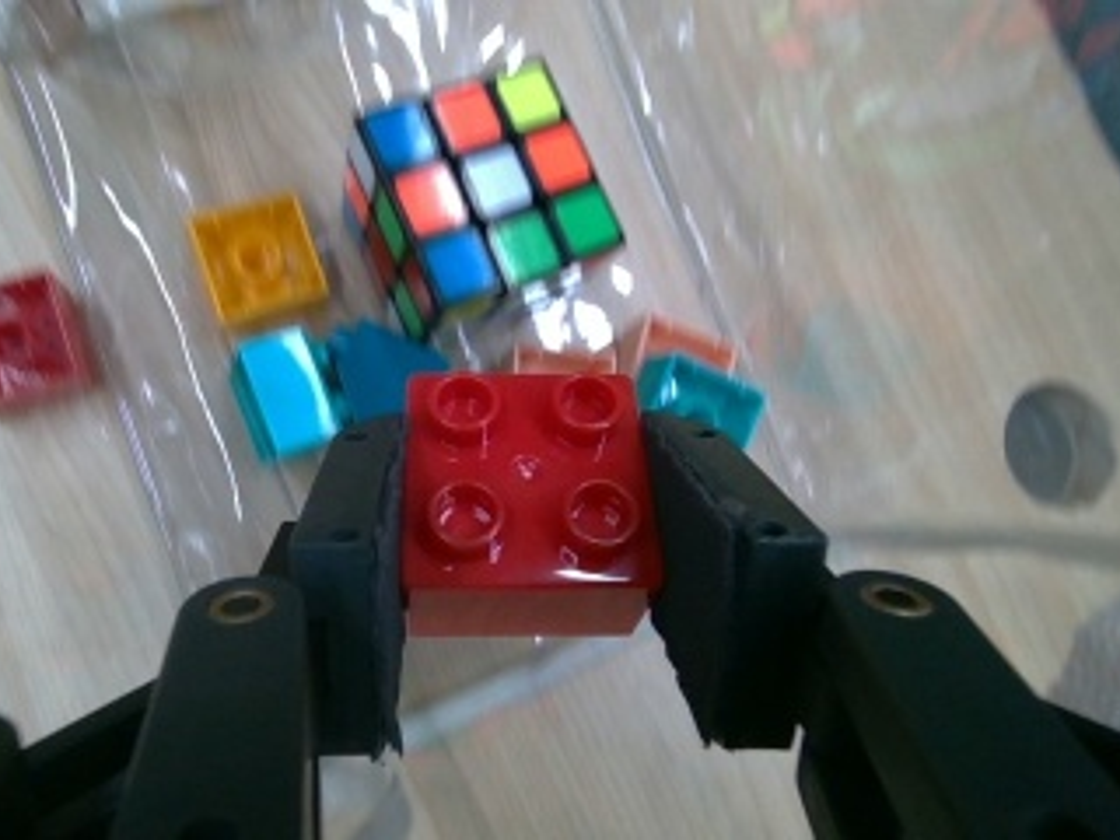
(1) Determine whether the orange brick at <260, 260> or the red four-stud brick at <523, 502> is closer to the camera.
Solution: The red four-stud brick.
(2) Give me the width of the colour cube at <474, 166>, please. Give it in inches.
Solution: Roughly 2.6 inches.
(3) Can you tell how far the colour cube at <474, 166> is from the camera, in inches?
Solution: Roughly 7.6 inches.
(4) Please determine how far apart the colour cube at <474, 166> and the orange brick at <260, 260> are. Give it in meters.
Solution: Roughly 0.069 meters.
